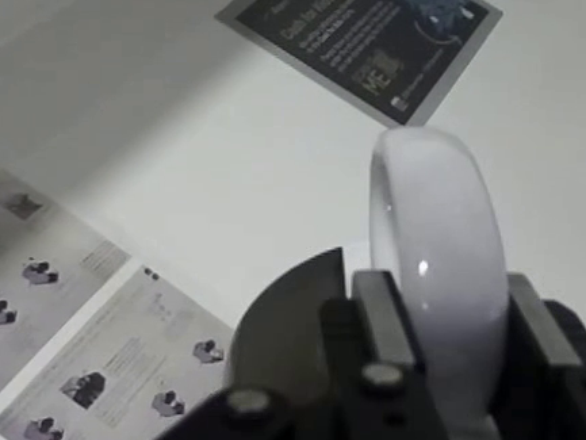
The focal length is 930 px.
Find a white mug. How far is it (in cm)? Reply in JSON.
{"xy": [432, 215], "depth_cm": 16.9}
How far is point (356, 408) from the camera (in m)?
0.117
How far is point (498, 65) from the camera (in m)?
1.004
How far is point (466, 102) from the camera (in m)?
0.938
